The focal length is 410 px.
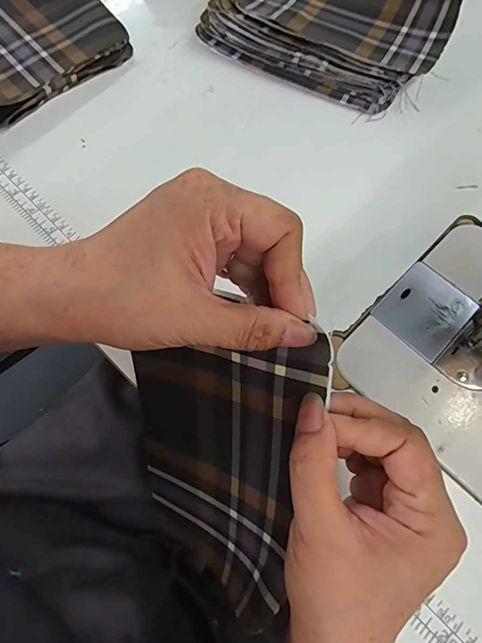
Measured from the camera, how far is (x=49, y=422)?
38.8cm

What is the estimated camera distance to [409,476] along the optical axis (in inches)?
6.92

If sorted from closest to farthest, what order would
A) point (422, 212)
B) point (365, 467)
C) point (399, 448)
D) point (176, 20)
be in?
point (399, 448), point (365, 467), point (422, 212), point (176, 20)

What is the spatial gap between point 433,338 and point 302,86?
260mm

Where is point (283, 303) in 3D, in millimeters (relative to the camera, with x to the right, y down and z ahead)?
(19, -7, 186)

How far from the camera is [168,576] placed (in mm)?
337

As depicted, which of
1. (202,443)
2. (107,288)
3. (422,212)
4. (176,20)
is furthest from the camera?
(176,20)

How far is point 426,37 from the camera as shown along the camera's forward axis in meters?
0.402

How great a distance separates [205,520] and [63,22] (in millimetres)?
467

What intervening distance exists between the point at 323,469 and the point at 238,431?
0.069 metres

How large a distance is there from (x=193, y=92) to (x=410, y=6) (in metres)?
0.220

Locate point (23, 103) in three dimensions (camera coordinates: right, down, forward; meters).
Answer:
(-0.192, -0.191, 0.361)

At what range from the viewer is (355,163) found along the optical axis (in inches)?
14.41

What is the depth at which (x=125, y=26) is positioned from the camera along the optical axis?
41.2 cm

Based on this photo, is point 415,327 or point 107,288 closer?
point 107,288

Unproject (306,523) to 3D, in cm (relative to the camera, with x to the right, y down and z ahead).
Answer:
(2.9, 9.0, 17.8)

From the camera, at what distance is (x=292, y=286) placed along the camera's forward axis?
0.597 ft

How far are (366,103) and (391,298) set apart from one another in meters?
0.192

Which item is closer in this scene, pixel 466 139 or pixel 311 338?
pixel 311 338

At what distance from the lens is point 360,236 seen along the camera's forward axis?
0.340 metres

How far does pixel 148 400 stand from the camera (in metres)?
0.275

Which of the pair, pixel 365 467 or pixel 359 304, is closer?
pixel 365 467

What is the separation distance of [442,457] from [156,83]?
0.394 meters
